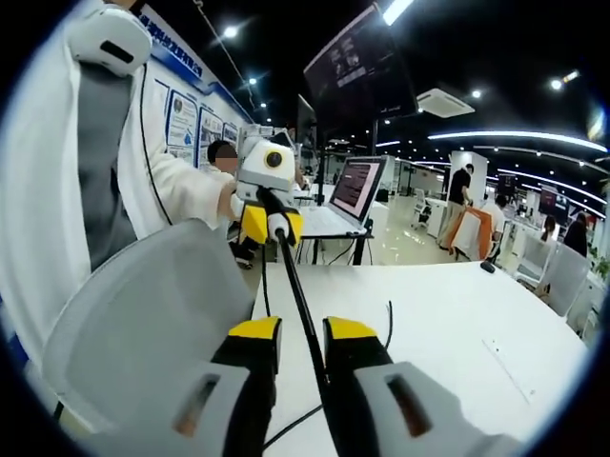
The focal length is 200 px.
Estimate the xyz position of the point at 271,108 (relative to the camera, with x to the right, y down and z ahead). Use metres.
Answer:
(-0.801, -2.925, 4.161)

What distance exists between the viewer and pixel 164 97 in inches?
53.36

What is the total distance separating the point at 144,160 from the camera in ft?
0.827

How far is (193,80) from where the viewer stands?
1.744m

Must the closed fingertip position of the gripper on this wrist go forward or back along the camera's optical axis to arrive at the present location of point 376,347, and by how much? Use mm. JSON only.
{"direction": "back", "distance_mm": 49}

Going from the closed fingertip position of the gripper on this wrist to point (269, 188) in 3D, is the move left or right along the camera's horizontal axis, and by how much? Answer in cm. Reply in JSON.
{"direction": "left", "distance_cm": 5.2}

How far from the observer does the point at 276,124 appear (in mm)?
4326

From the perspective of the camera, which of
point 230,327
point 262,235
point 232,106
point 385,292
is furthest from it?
point 232,106

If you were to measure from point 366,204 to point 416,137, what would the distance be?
17.411 feet

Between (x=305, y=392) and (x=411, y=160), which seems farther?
(x=411, y=160)

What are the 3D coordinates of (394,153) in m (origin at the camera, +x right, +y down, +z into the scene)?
(2.384, -2.014, 4.698)

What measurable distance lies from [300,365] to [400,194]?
217.44 inches

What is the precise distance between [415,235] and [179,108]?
4.324m

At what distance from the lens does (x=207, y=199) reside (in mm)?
332

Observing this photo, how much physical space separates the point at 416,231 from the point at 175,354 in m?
4.383

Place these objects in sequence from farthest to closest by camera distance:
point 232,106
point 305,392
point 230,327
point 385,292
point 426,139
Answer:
1. point 426,139
2. point 232,106
3. point 385,292
4. point 230,327
5. point 305,392

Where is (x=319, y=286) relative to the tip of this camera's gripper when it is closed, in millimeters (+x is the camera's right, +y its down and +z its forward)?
(40, 103, 439)

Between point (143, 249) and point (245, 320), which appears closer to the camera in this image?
point (143, 249)

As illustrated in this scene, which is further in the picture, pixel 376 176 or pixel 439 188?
pixel 439 188

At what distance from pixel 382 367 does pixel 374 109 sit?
63.1 cm

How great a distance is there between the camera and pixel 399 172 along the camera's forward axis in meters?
4.764

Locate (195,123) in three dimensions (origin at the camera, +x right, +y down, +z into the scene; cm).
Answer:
(-142.1, -139.0, 208.2)

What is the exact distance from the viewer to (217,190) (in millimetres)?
337

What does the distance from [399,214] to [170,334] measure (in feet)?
17.634

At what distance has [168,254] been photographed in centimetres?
26.3

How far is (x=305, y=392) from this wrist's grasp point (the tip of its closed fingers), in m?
0.234

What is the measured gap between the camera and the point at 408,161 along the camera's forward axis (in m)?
4.653
